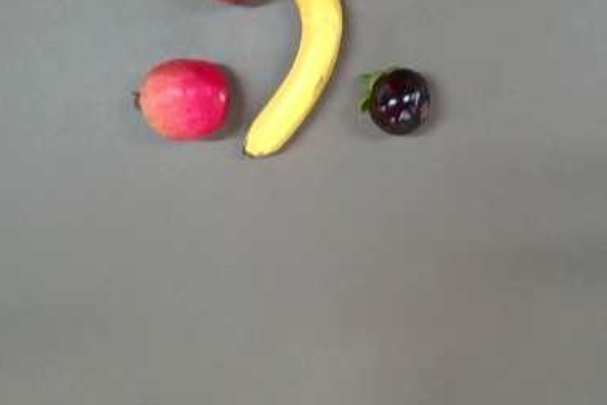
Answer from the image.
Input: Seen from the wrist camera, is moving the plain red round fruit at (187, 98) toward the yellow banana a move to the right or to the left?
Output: right
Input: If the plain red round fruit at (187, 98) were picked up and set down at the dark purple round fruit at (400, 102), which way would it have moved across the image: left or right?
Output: right
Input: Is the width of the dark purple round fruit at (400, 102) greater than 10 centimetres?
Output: No.
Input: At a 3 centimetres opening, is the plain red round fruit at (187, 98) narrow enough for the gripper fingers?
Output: No.
